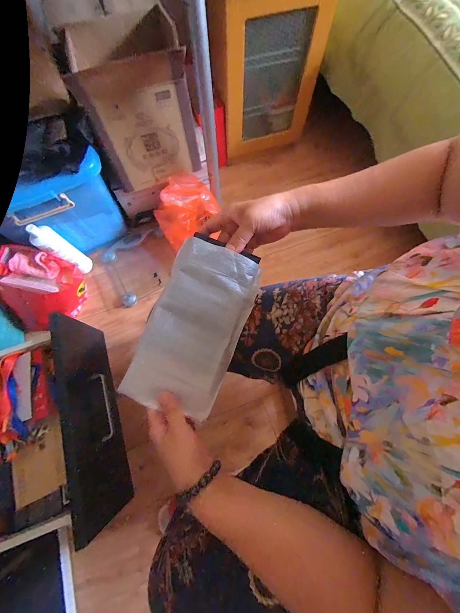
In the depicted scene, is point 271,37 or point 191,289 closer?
point 191,289

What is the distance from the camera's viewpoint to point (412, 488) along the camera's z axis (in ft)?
0.61

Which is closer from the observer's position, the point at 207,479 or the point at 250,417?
the point at 207,479

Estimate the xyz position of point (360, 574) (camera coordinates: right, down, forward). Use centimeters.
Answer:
(12.8, 26.4, 23.5)

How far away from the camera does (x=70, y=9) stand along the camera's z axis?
67.0 centimetres

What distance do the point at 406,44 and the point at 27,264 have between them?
1.32 meters

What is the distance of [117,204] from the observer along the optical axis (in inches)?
33.53

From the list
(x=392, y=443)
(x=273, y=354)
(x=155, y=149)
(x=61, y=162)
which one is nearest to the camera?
(x=392, y=443)

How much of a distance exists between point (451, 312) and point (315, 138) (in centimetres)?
112.7

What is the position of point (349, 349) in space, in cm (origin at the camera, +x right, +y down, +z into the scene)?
(13.2, 4.8, 26.4)

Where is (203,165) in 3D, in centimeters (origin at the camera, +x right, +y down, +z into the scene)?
(-9.4, -50.9, 86.4)

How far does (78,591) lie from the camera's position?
0.60 meters

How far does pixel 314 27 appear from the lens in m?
0.73

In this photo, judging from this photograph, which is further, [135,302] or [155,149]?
[135,302]

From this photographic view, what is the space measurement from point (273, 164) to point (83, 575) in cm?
156.7

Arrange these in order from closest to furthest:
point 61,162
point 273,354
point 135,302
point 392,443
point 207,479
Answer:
point 392,443
point 207,479
point 273,354
point 61,162
point 135,302

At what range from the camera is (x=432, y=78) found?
2.169 ft

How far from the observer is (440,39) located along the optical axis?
653 millimetres

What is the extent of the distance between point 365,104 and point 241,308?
0.96 meters

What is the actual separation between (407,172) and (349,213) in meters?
0.08

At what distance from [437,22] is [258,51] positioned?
493mm

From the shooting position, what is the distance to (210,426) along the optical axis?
2.373 feet

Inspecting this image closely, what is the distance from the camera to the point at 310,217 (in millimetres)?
342
